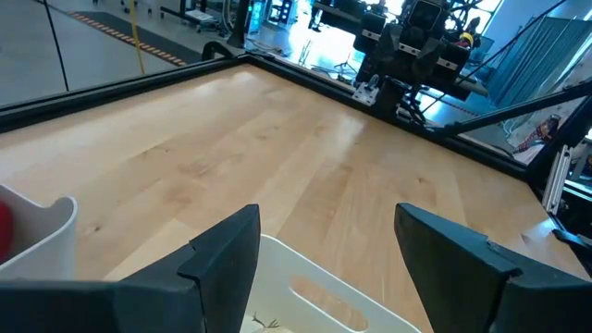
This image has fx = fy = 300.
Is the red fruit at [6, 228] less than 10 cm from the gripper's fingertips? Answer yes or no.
No.
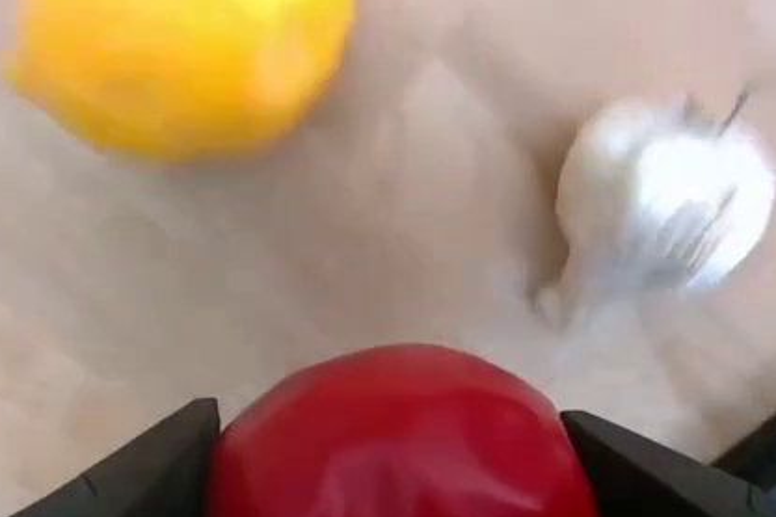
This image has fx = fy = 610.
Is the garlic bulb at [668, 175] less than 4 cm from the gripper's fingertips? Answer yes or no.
No.
